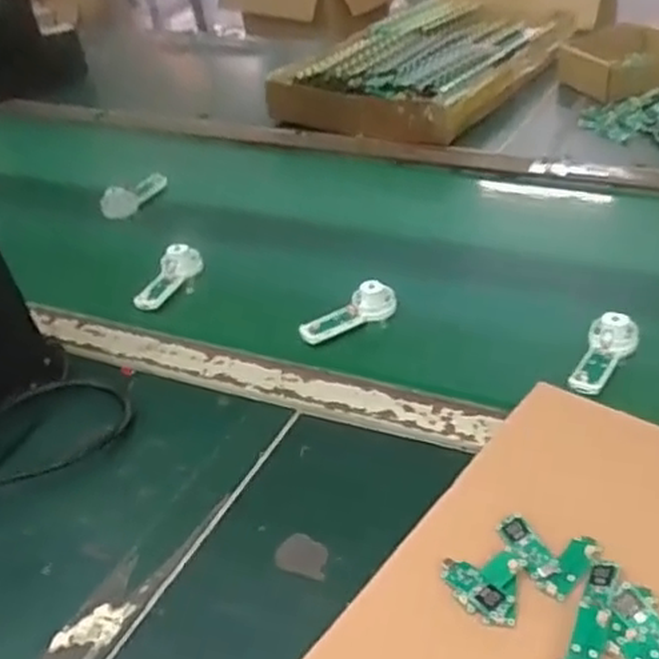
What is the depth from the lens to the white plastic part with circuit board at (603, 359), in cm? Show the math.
Edges: (622, 313), (587, 396)
Physical size across the view: about 7.5 cm
Size in pixels = sqrt((622 - 587)^2 + (396 - 313)^2) = 90 px
Focal length: about 770 px
Depth = focal length * physical size / size in pixels = 770 * 7.5 / 90 = 64.2 cm
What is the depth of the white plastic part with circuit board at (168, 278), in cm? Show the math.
Edges: (191, 246), (148, 312)
Physical size across the view: about 7.9 cm
Size in pixels = sqrt((191 - 148)^2 + (312 - 246)^2) = 79 px
Depth = focal length * physical size / size in pixels = 770 * 7.9 / 79 = 77.0 cm
